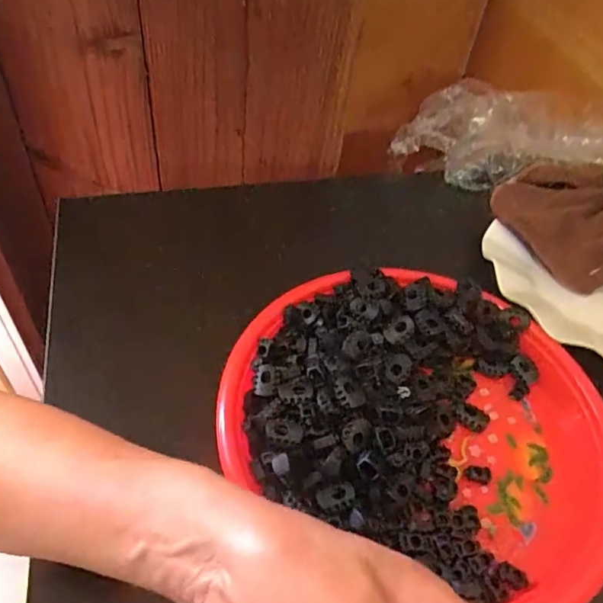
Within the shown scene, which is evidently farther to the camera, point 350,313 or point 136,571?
point 350,313

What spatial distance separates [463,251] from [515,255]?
123mm

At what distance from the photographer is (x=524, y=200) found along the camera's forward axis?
475 millimetres

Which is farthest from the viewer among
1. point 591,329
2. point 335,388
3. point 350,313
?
point 591,329

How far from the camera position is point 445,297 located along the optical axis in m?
0.398

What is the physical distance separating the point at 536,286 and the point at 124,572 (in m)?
0.369

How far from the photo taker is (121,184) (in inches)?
19.75

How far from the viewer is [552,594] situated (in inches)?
11.26

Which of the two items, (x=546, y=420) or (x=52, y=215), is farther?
(x=52, y=215)

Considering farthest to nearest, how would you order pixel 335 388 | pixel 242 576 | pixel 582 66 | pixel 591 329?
pixel 582 66
pixel 591 329
pixel 335 388
pixel 242 576

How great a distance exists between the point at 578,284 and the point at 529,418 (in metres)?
0.138

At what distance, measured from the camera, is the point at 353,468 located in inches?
12.33

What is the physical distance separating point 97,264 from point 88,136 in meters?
0.233

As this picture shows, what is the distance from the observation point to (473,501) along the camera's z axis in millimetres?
329

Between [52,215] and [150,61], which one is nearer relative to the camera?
[150,61]

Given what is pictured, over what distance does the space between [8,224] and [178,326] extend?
24.7cm

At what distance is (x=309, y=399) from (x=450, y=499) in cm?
10.1

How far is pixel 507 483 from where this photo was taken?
1.122ft

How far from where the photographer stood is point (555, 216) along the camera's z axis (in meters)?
0.467

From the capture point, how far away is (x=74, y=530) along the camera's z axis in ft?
0.815

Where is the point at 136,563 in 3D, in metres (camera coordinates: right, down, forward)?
(-0.072, 0.114, 0.236)

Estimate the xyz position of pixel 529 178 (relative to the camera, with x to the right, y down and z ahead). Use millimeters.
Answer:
(201, -109, 485)

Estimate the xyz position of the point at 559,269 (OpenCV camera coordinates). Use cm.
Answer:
(21.3, -2.7, 45.6)
